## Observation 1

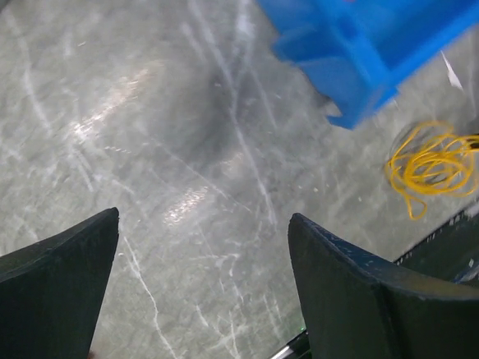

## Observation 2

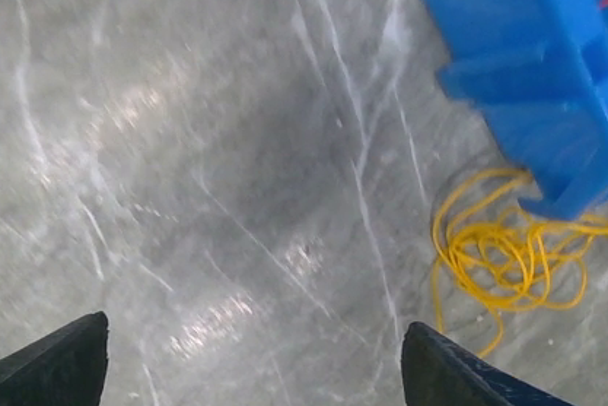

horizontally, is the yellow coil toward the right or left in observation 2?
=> right
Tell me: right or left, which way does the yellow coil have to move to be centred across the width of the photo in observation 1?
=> left
